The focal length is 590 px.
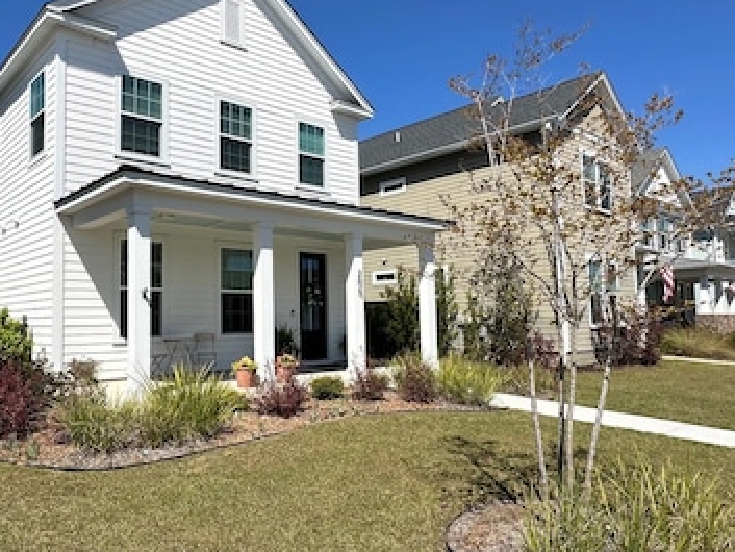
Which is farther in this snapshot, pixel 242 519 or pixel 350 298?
pixel 350 298

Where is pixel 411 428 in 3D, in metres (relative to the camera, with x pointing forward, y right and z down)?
(8.46, 0.53, 2.10)

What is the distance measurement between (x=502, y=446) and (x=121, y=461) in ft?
15.1

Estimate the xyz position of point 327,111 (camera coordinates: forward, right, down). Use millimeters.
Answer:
(15084, -1103, -4207)

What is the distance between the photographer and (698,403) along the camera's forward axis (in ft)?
39.4

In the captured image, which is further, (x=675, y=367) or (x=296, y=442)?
(x=675, y=367)

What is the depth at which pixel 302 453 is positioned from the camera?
6976 millimetres

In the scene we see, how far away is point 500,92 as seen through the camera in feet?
19.6

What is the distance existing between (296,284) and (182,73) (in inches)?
221

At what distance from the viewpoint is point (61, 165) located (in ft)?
32.5

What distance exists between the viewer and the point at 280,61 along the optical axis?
46.2 ft

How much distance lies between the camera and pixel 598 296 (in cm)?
547

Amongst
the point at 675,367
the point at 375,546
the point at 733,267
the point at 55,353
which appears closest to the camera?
the point at 375,546

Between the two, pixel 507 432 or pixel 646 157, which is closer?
pixel 646 157

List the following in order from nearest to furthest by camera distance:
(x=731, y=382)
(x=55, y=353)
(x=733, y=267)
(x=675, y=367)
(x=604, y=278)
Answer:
(x=604, y=278) → (x=55, y=353) → (x=731, y=382) → (x=675, y=367) → (x=733, y=267)

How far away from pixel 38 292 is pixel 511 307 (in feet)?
40.8

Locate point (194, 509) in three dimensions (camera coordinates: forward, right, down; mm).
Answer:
(5035, -1545, 2062)

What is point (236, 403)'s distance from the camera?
8.29m

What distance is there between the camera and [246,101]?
1320 cm

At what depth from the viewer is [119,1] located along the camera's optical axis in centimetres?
1096

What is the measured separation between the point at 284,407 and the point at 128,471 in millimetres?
3121

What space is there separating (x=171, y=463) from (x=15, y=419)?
2.35 metres

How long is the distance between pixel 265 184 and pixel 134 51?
401 centimetres
